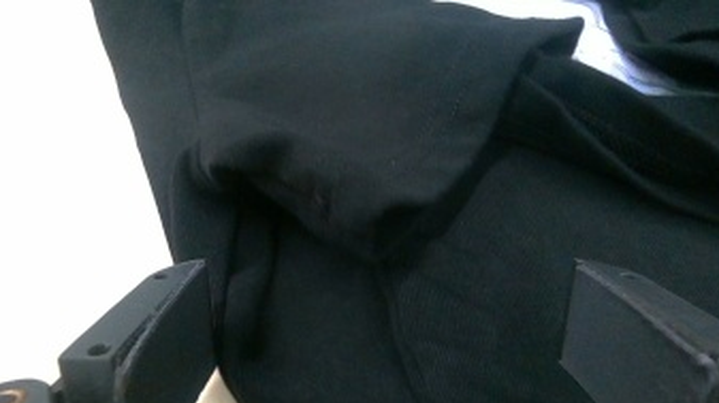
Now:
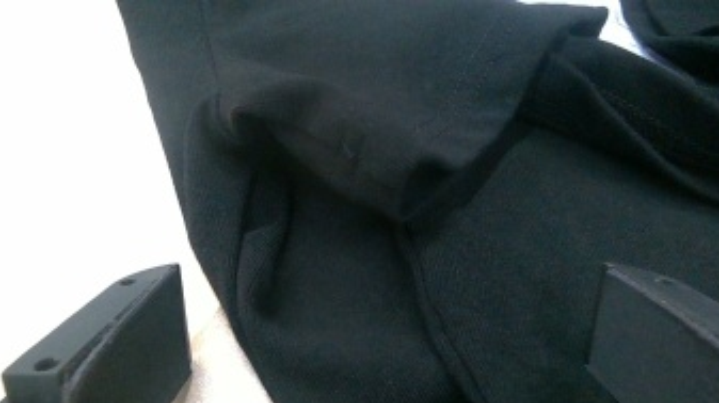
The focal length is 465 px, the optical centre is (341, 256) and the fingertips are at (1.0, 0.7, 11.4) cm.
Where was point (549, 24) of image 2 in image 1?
[518, 46]
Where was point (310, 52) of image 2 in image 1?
[288, 87]
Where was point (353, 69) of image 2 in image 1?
[330, 102]
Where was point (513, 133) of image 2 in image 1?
[491, 153]
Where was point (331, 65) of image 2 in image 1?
[309, 98]
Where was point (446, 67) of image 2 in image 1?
[421, 93]
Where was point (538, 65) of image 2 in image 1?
[509, 87]
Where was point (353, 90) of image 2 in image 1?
[325, 134]
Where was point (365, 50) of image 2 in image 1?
[342, 80]
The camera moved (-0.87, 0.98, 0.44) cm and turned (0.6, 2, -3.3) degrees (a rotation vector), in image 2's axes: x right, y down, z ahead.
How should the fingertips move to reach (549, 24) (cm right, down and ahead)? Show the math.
In image 1: (518, 46)
Lens distortion: small
Corrected for the turn = (518, 46) rotated by (-0.6, -2, 3.3) degrees = (510, 64)
Parallax in y = 64 - 24 = 40 px
Pixels from centre = 64 - 256 = -192 px
Depth = (focal length * move down - pixels from centre * move ahead) / parallax = (465 * 0.98 - (-192) * 0.44) / 40 = (455.7 - (-84.48)) / 40 = 540.18 / 40 = 13.5 cm
Right of the camera = (x - centre x) * depth / focal length = (549 - 341) * 13.5 / 465 = 6.0 cm
Down from the camera = (y - centre y) * depth / focal length = (24 - 256) * 13.5 / 465 = -6.7 cm
From the fingertips = (right, down, depth) - fingertips = (6.0, -6.7, 13.5) - (1.0, 0.7, 11.4) = (5.0, -7.4, 2.1) cm
Is that point where the fingertips would close? no
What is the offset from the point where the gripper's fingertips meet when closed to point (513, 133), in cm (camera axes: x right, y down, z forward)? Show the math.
In image 1: (491, 153)
Lens distortion: small
Corrected for the turn = (491, 153) rotated by (-0.6, -2, 3.3) degrees = (478, 167)
Parallax in x = 478 - 513 = -35 px
Pixels from centre = 478 - 341 = 137 px
Depth = (focal length * move right - pixels from centre * move ahead) / parallax = (465 * (-0.87) - 137 * 0.44) / (-35) = (-404.55 - 60.28) / (-35) = -464.83 / (-35) = 13.3 cm
Right of the camera = (x - centre x) * depth / focal length = (513 - 341) * 13.3 / 465 = 4.9 cm
Down from the camera = (y - centre y) * depth / focal length = (133 - 256) * 13.3 / 465 = -3.5 cm
From the fingertips = (right, down, depth) - fingertips = (4.9, -3.5, 13.3) - (1.0, 0.7, 11.4) = (3.9, -4.2, 1.9) cm
Is that point where the fingertips would close? no
